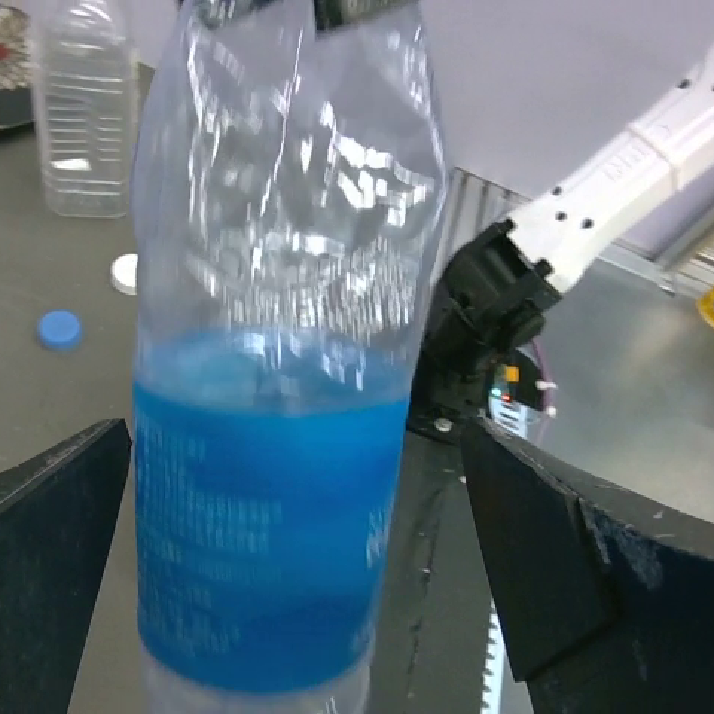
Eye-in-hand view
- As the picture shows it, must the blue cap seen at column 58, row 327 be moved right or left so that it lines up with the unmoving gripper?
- right
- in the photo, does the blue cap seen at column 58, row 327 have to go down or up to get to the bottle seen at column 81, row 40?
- up
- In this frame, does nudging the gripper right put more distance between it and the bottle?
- yes
